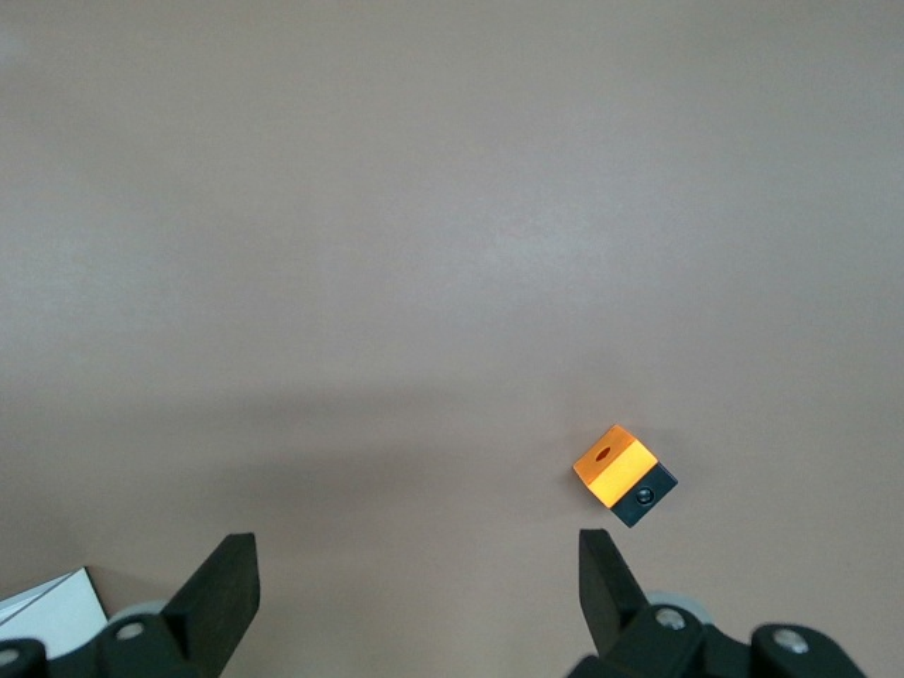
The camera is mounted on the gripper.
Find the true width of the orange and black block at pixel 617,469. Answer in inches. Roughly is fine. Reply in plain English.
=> 3 in, roughly.
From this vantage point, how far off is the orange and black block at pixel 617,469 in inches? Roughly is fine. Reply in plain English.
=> 22 in or so.
